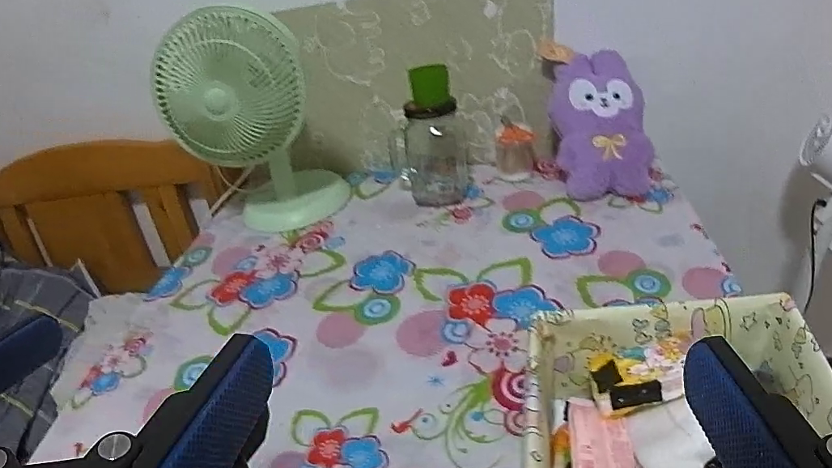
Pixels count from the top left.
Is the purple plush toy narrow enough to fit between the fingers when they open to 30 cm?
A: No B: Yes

B

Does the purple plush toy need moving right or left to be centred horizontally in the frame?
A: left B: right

A

